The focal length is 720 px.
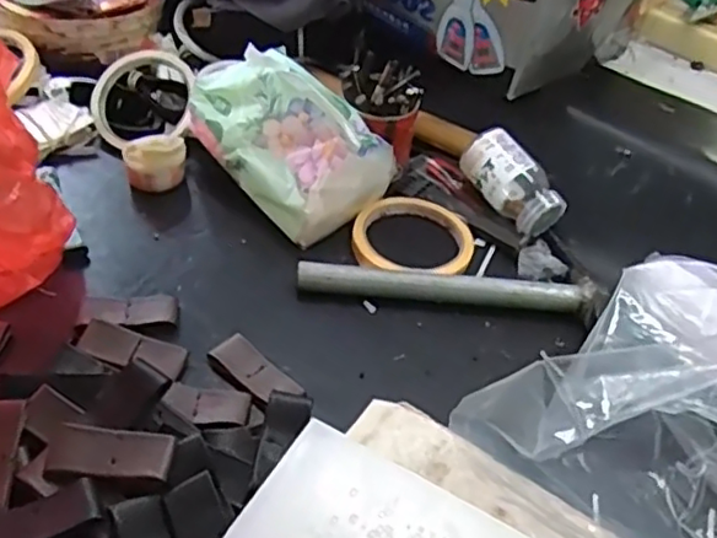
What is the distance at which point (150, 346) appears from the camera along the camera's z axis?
0.450 m

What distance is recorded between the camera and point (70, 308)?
469 millimetres

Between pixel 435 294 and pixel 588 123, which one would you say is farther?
pixel 588 123

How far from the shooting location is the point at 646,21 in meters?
0.715

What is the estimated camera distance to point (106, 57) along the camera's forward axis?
0.666 metres

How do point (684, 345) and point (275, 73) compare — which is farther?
point (275, 73)

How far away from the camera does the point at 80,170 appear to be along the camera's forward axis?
0.597 m

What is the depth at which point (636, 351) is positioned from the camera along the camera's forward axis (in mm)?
411

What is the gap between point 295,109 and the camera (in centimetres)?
53.0

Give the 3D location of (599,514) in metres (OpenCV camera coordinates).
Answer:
(0.140, 0.142, 0.418)

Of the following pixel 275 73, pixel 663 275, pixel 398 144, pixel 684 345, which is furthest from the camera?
pixel 398 144

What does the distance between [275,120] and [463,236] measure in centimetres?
17.2

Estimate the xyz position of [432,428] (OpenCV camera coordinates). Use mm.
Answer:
(42, 91, 412)

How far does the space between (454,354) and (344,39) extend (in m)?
0.333

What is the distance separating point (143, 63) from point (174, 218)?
0.547 feet

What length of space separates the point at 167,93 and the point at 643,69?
1.470 feet

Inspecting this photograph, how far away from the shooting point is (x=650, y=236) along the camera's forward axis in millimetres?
569

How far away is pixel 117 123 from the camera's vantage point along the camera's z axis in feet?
2.048

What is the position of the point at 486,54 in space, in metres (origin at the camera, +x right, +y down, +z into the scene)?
(0.105, -0.176, 0.593)

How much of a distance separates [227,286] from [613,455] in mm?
276

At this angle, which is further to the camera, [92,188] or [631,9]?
[631,9]

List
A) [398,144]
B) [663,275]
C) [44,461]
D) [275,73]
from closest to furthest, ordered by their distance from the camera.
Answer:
[44,461] → [663,275] → [275,73] → [398,144]

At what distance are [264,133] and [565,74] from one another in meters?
0.281
